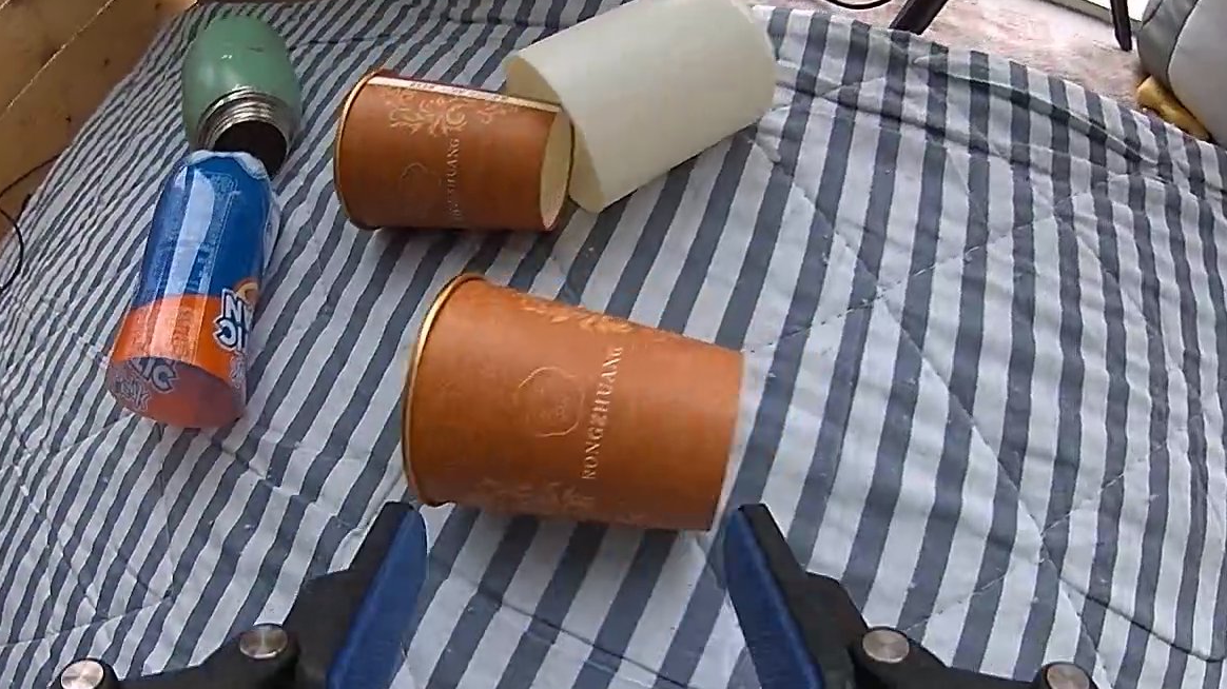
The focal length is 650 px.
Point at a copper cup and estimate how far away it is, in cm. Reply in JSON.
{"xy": [537, 406], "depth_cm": 16.1}
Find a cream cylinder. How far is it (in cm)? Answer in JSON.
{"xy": [660, 77], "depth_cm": 22.8}
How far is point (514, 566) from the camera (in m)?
0.20
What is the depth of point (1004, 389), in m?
0.19
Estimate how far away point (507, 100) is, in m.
0.24
